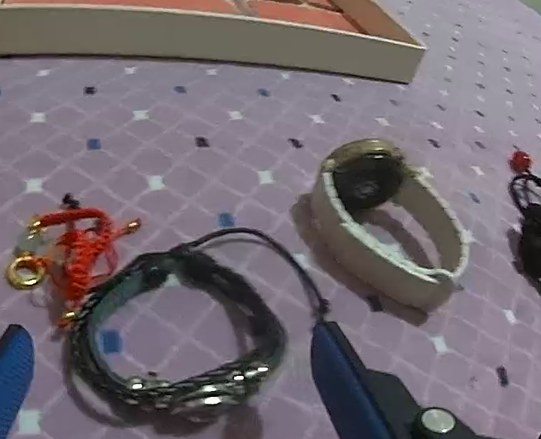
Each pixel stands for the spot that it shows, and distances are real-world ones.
Say how far the point at (297, 356) is from the point at (28, 71).
Answer: 21.7 cm
How far away does the point at (349, 434) sit from the point where this was shot?
Answer: 9.2 cm
The point at (103, 13) — depth?
Answer: 24.6 cm
